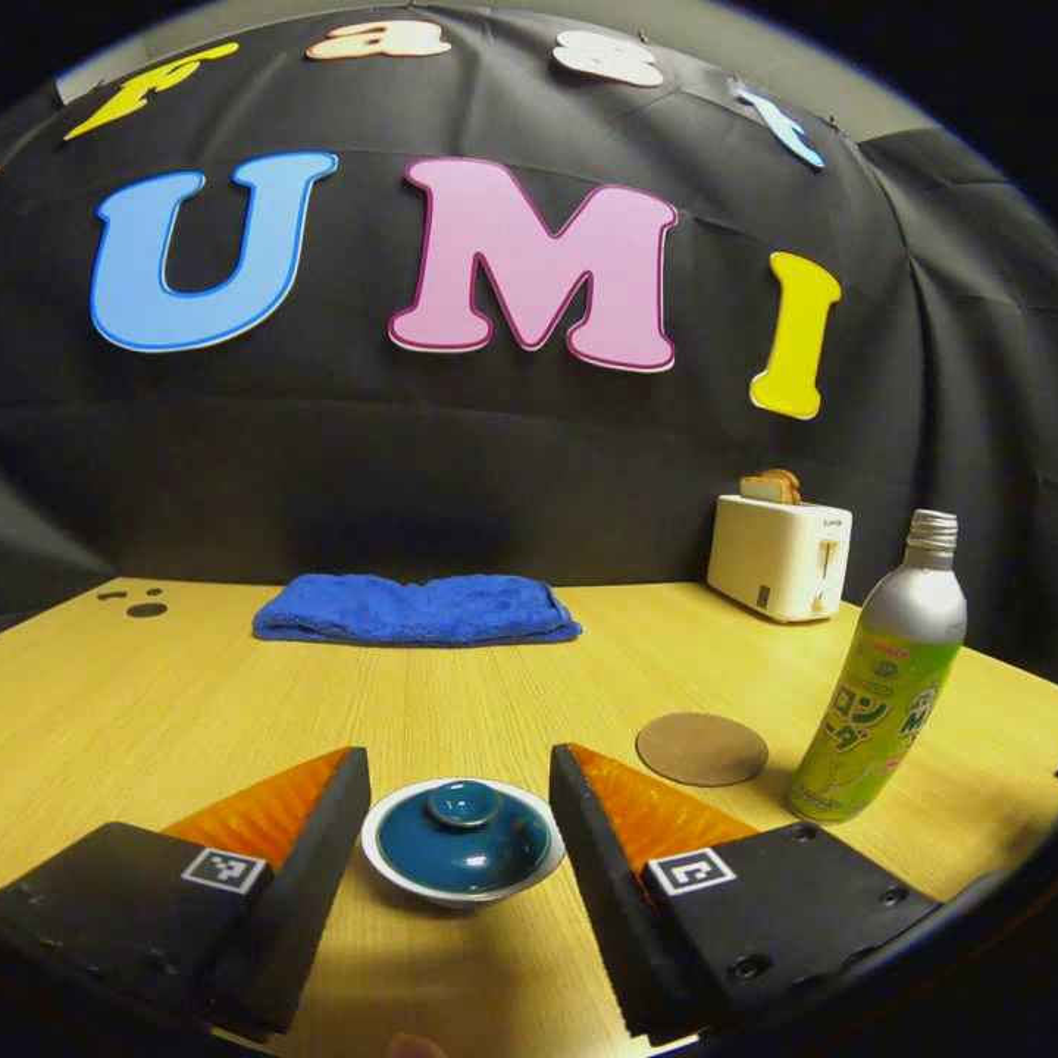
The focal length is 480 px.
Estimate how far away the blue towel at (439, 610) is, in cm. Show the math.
Real size ≈ 34.1 cm
Edge pixels: (260, 610), (566, 610)
Size in the image = 566 − 260 = 306 px
Distance = focal length × real size ÷ size in the image = 480 × 34.1 ÷ 306 = 53.5 cm
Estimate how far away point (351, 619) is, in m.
0.495
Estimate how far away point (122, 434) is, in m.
0.500
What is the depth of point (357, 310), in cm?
50.9
